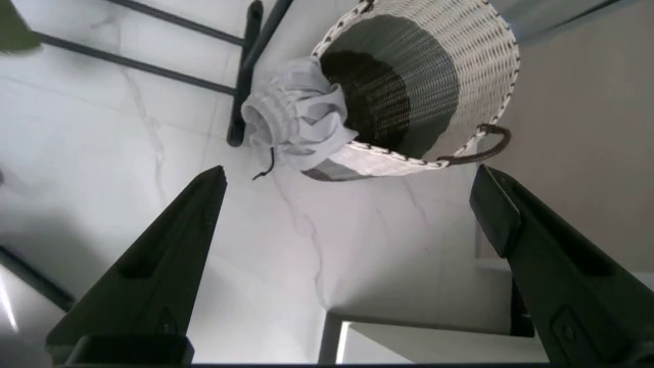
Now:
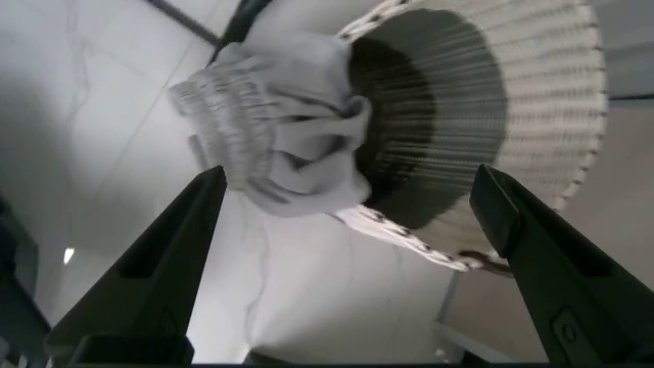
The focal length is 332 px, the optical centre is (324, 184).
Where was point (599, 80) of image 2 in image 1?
[501, 21]
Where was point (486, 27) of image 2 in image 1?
[411, 15]
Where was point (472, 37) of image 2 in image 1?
[406, 24]
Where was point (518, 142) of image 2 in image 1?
[468, 84]
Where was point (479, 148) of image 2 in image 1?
[446, 99]
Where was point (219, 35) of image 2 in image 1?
[233, 86]
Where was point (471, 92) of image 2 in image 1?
[424, 62]
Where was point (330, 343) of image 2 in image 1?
[389, 295]
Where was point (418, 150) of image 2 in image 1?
[403, 119]
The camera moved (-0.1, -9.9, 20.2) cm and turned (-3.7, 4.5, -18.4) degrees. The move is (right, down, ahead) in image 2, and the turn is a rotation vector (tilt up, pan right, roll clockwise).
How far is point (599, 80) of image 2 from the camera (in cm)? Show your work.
In image 1: (501, 21)
Lens distortion: small
With the camera's turn undone = (501, 21) rotated by (3.7, -4.5, 18.4) degrees = (518, 62)
Shift in x = 518 − 599 = -81 px
Pixels from centre = 518 − 324 = 194 px
Depth = (focal length × move right − pixels from centre × move ahead) / shift = (332 × (-0.1) − 194 × 20.2) / (-81) = (-33.2 − 3918.8) / (-81) = -3952 / (-81) = 48.8 cm
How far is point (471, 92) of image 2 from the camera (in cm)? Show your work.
In image 1: (424, 62)
Lens distortion: small
With the camera's turn undone = (424, 62) rotated by (3.7, -4.5, 18.4) degrees = (435, 75)
Shift in x = 435 − 471 = -36 px
Pixels from centre = 435 − 324 = 111 px
Depth = (focal length × move right − pixels from centre × move ahead) / shift = (332 × (-0.1) − 111 × 20.2) / (-36) = (-33.2 − 2242.2) / (-36) = -2275.4 / (-36) = 63.2 cm
